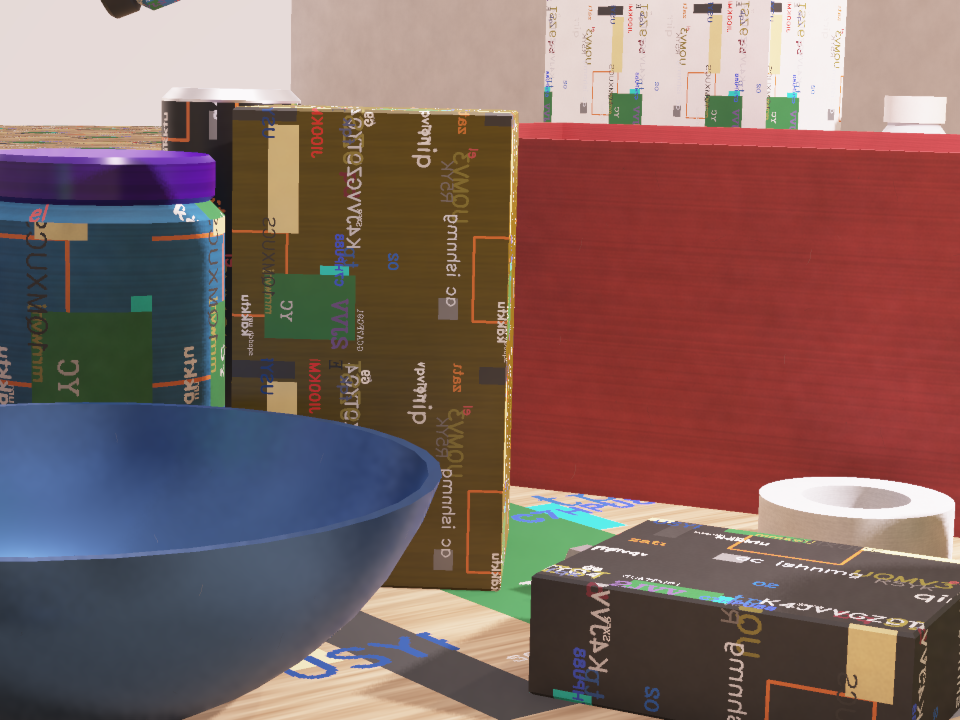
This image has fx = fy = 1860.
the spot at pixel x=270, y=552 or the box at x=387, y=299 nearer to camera The spot at pixel x=270, y=552 sits closer.
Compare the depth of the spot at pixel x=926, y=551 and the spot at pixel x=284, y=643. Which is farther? The spot at pixel x=926, y=551 is further.
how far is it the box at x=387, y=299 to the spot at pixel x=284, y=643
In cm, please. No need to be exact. About 14 centimeters.
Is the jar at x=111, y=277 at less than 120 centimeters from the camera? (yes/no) Yes.
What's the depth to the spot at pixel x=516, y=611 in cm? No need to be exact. I'd say 49 centimeters.
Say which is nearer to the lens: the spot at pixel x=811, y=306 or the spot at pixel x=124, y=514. Closer: the spot at pixel x=124, y=514
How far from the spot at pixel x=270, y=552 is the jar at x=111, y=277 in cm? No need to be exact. The distance is about 24 centimeters.
